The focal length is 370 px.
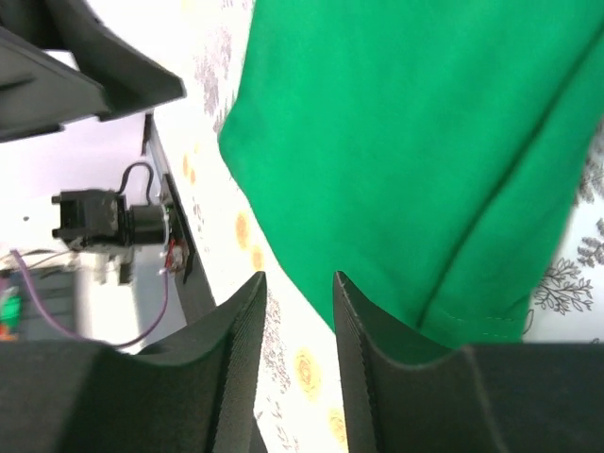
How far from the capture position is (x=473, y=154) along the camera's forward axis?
0.436ft

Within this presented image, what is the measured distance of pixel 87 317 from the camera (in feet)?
7.809

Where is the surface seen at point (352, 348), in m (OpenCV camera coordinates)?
(0.013, 0.030, 0.095)

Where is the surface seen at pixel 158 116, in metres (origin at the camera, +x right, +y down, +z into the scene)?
(-0.264, -0.209, 0.674)

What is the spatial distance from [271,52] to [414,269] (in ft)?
0.576

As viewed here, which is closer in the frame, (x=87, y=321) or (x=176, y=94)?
(x=176, y=94)

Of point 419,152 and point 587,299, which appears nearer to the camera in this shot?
point 587,299

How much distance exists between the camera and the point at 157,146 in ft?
2.231

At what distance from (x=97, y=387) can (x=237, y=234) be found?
1.055 feet

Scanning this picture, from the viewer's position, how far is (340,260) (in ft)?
0.656

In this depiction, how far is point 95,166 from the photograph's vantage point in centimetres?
74.9

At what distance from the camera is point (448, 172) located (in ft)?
0.469

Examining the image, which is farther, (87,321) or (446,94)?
(87,321)

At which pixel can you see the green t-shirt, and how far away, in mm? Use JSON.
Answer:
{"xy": [416, 142], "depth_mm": 156}

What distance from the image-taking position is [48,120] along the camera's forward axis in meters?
0.180

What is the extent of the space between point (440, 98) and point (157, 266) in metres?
0.668

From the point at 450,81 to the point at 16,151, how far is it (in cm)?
78.1

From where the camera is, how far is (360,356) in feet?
0.272
